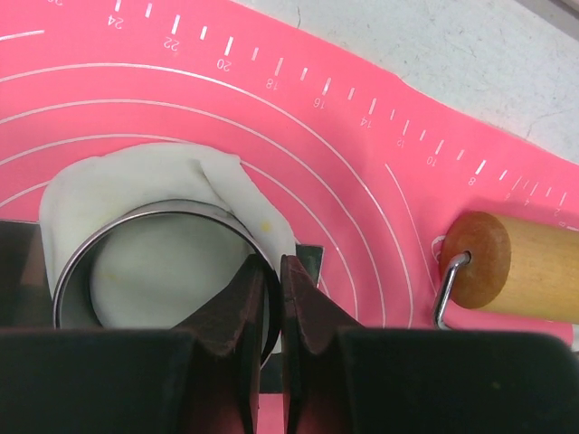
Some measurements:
Tell me how far into the scene the point at (x=286, y=202) sits, measured from the camera. Answer: 15.7 centimetres.
How far is the point at (x=247, y=401) from me, looking through this camera? Answer: 8.9 centimetres.
how far away is the point at (x=530, y=322) from the camera in this shot Answer: 18.9 centimetres.
